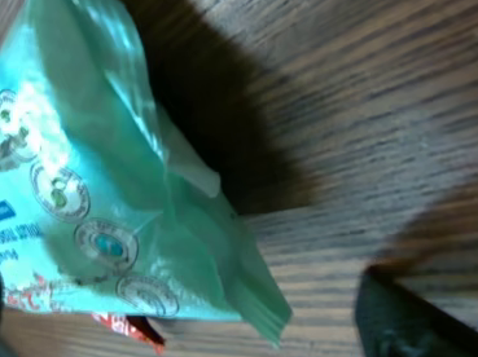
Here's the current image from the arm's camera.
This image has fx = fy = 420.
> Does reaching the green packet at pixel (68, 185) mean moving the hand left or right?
The lateral correction needed for the green packet at pixel (68, 185) is to the left.
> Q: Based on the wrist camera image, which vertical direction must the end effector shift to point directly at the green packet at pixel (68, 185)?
For the jaws to point directly at the green packet at pixel (68, 185), the camera frame direction is up.
